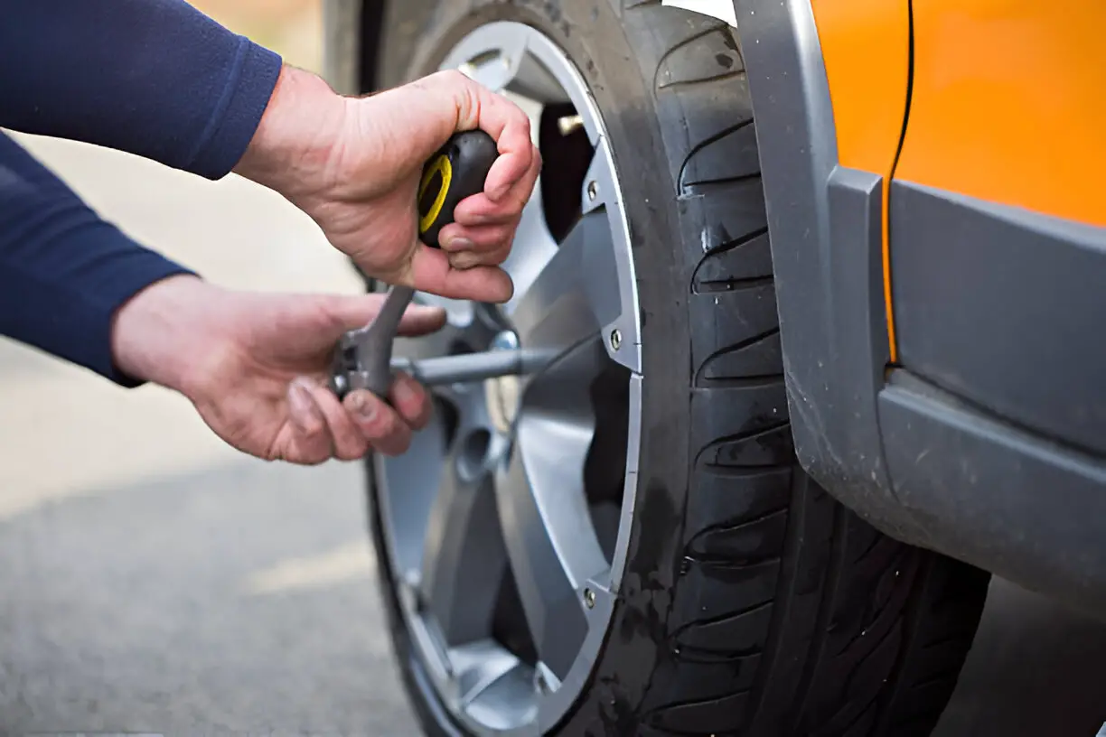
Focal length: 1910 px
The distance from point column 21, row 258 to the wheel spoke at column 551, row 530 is 46.8 centimeters.
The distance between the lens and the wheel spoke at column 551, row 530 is 125.7 centimeters.
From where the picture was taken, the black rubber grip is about 113.8 centimeters away.
